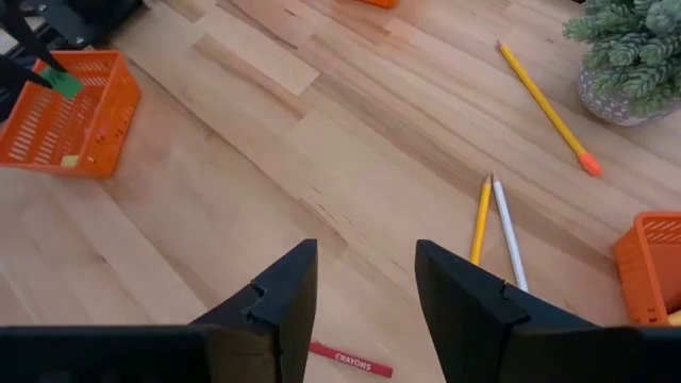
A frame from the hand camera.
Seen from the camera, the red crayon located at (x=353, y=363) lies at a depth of 29.9 centimeters.
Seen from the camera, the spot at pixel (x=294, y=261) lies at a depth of 8.7 centimeters.
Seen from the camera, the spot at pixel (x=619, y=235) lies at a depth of 30.8 centimeters.
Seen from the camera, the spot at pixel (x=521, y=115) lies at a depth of 36.1 centimeters.
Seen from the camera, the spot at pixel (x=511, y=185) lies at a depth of 33.7 centimeters.
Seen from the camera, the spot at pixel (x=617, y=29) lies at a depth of 27.4 centimeters.
